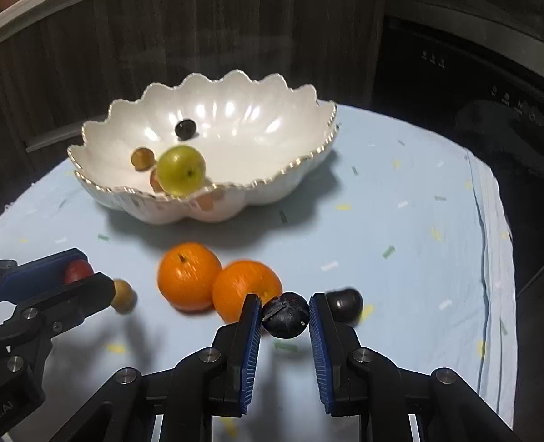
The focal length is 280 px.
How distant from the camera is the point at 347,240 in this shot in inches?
8.97

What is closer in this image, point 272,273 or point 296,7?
point 272,273

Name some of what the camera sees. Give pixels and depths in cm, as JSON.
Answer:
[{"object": "small dark round fruit", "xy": [285, 314], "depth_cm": 11.2}, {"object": "small tan fruit", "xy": [124, 294], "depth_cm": 17.3}]

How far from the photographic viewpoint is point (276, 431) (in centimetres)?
12.4

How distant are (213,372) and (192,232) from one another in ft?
0.58

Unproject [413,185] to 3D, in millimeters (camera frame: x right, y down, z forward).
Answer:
(156, -40, 280)

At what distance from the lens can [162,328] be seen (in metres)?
0.17

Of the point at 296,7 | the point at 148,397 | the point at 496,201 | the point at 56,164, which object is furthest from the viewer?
the point at 56,164

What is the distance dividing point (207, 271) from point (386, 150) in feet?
0.91

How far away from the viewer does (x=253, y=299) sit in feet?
0.38

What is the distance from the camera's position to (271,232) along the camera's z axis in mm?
237

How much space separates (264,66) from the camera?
23.70 inches

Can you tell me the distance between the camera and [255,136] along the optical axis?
1.128 ft

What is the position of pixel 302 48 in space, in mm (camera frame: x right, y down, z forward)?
(70, -418, 585)

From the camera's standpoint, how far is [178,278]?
16.7 cm

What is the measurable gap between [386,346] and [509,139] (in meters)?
0.38

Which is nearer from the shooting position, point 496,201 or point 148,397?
point 148,397

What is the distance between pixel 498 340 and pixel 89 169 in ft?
1.28
